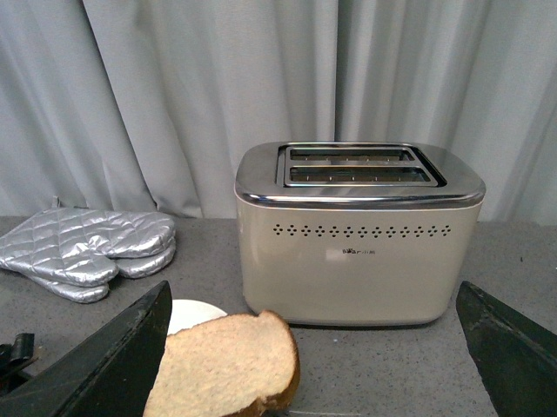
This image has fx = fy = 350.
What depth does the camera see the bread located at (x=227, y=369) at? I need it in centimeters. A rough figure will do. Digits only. 29
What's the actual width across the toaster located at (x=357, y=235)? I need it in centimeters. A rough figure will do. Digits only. 23
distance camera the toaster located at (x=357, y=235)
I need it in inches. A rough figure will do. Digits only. 13
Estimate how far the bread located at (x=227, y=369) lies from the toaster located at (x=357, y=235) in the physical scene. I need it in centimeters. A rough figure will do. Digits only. 17
